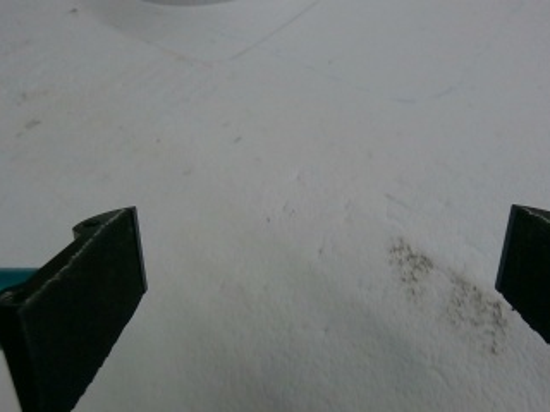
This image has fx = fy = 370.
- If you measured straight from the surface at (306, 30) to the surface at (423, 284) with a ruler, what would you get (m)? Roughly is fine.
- My estimate is 0.20 m.
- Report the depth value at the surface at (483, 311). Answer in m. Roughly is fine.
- 0.14 m from the camera.
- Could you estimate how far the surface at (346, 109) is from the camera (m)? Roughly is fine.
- Roughly 0.21 m from the viewpoint.
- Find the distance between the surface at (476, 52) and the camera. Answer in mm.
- Roughly 236 mm from the viewpoint.
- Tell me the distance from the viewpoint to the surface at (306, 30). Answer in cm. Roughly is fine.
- 27 cm from the camera.
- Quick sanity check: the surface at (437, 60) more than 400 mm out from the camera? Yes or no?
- No
